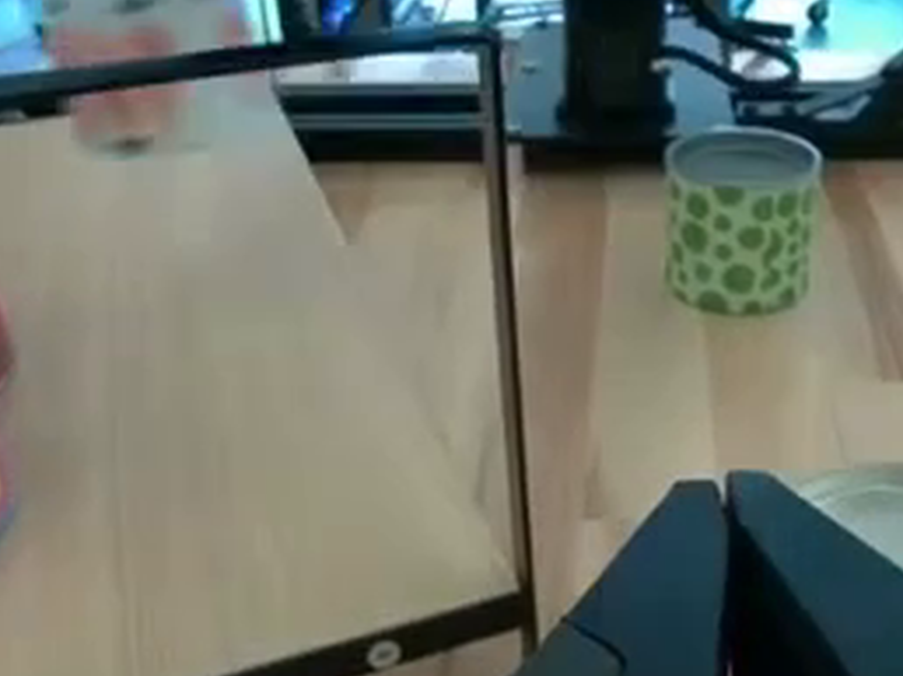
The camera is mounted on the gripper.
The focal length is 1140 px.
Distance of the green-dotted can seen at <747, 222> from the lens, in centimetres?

Estimated at 44.9 centimetres.

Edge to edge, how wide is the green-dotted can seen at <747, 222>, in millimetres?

Maybe 61 millimetres.

